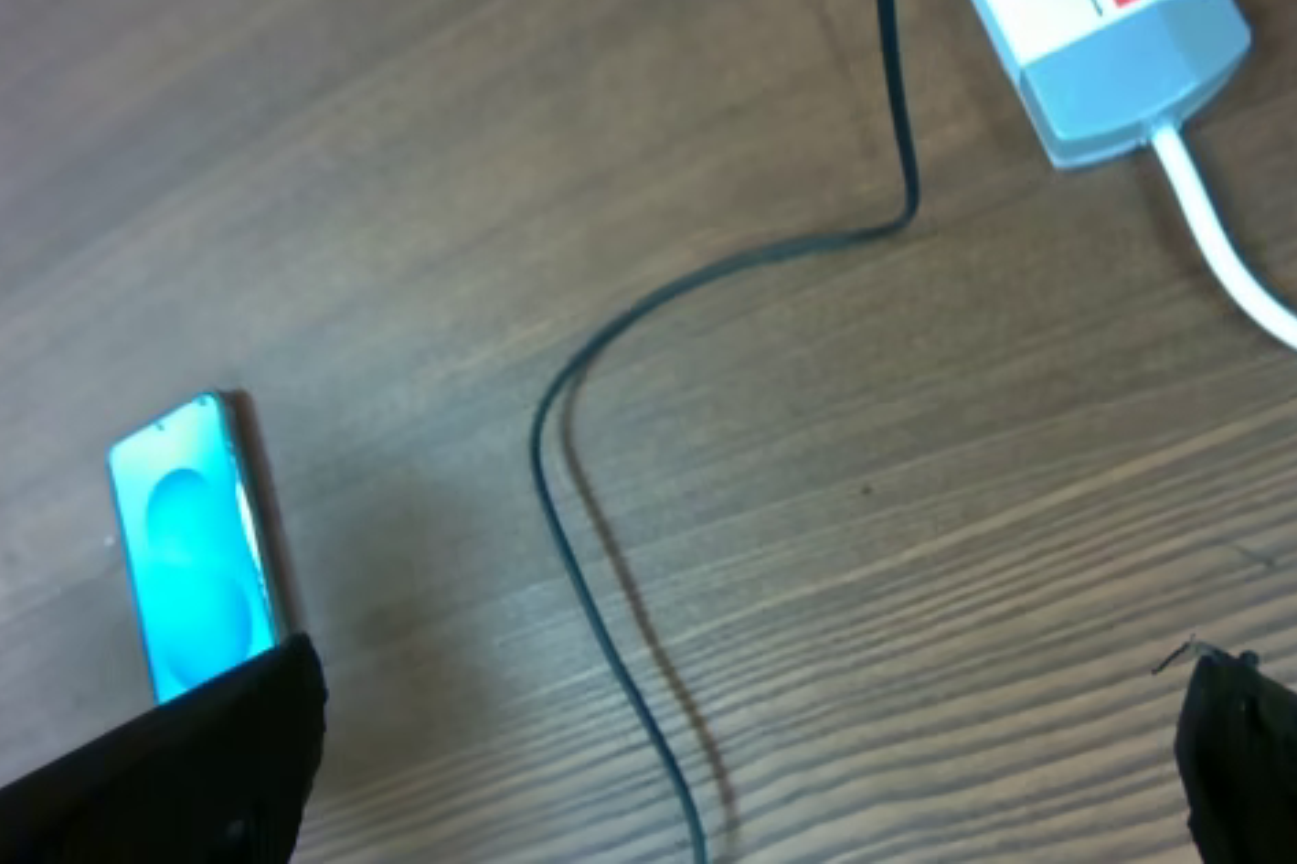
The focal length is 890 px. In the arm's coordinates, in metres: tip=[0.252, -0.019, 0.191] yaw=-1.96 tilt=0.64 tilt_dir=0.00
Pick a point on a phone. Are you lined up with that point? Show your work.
Phone: pixel (179, 467)
Spot straight below the gripper: (925, 572)
Error right in the picture ≈ -0.311 m
Error up in the picture ≈ 0.036 m
Picture right, in the arm's axes = (cos(yaw), sin(yaw)) = (cos(-1.96), sin(-1.96)) = (-0.379, -0.925)
Picture up, in the arm's axes = (-sin(yaw), cos(yaw)) = (0.925, -0.379)
Move = error right × picture right + error up × picture up = -0.311 × (-0.379, -0.925) + 0.036 × (0.925, -0.379) = (0.151, 0.274) m
New position = tip + move = (0.252, -0.019) + (0.151, 0.274) = (0.403, 0.255) m
Length of the move = √(0.151² + 0.274²) = 0.313 m
Lined up (within 0.02 m)? 0.313 ≥ 0.02, so no
